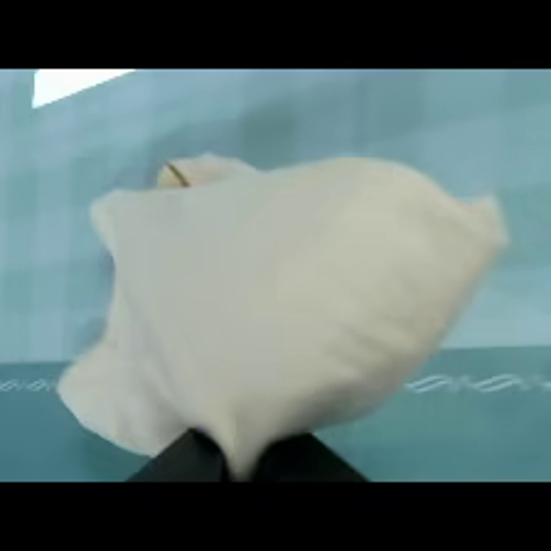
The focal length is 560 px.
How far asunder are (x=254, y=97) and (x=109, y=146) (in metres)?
0.131

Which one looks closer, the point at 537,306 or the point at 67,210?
the point at 537,306

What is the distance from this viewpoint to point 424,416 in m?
0.308

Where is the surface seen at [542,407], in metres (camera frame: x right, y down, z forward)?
(0.149, 0.050, 0.279)

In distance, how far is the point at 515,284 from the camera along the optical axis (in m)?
0.286

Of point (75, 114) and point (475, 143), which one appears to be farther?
point (75, 114)

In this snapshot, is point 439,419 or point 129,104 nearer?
point 439,419

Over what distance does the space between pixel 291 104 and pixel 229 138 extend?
49 millimetres

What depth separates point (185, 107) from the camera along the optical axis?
403 millimetres

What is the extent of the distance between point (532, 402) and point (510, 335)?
0.034 meters

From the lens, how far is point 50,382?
0.452 m

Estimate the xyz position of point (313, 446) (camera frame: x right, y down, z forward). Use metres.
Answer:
(0.020, 0.038, 0.152)

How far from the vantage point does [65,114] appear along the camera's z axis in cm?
46.8

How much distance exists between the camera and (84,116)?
456mm

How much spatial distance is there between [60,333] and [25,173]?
14.8cm

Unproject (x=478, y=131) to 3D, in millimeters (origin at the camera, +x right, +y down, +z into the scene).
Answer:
(125, -92, 297)

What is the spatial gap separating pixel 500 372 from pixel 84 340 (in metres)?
0.293

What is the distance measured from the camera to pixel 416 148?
31.5cm

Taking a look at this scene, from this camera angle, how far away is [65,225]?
463mm

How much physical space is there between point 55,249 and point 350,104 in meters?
0.265

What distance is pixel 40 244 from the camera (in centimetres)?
47.6
